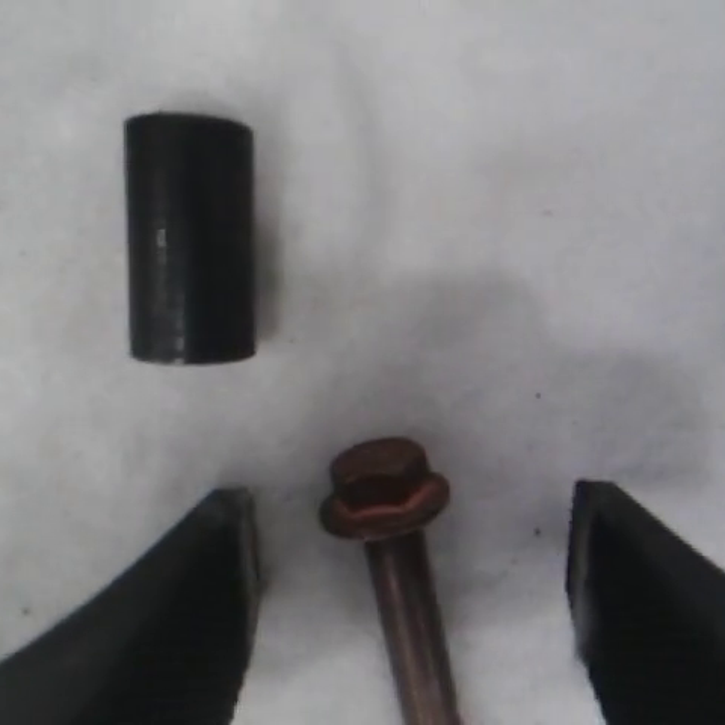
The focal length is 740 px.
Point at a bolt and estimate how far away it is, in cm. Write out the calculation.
Location: (390, 494)
Edge pixels: (381, 440), (393, 674)
Size in the image = √((393 − 381)² + (674 − 440)²) = 234 px
True size ≈ 3.8 cm
Depth = focal length × true size / size in the image = 740 × 3.8 / 234 = 12.0 cm
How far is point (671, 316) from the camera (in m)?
0.128
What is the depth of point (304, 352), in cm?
12.3
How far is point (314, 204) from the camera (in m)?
0.120
